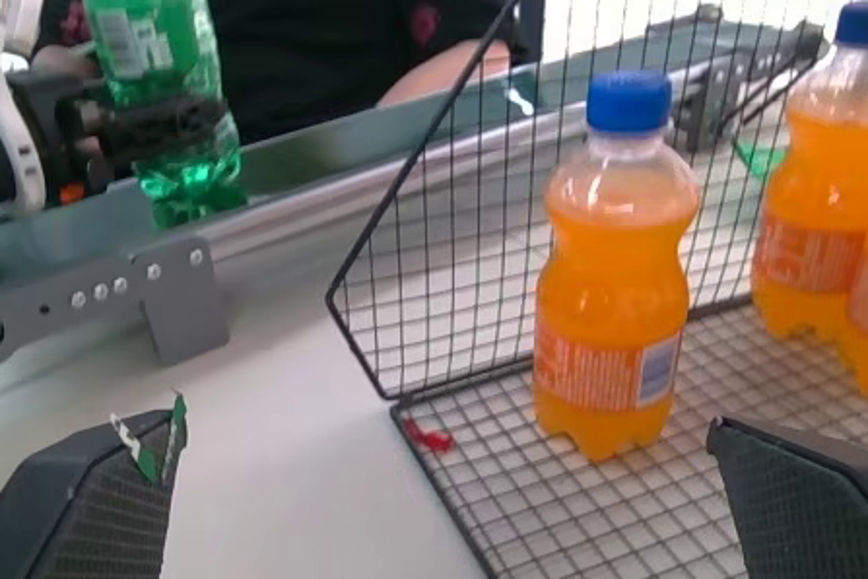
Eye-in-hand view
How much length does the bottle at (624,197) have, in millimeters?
160 mm.
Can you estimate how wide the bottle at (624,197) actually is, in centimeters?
5.1 cm.
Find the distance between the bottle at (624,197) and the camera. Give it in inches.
10.8 in.
